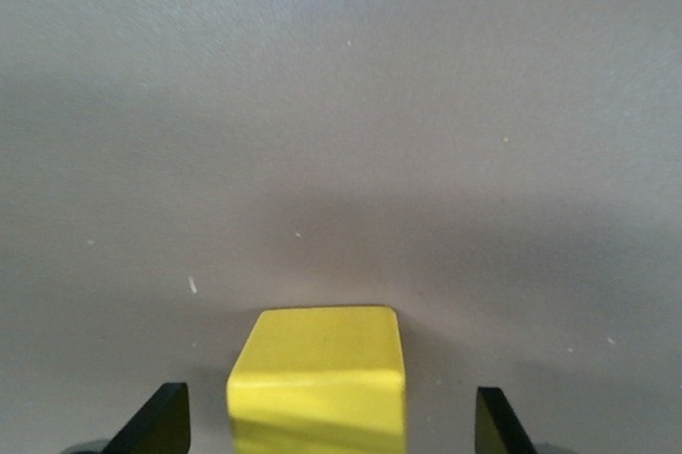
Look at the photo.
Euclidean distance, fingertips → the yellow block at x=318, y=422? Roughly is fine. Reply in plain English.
My estimate: 3 cm.
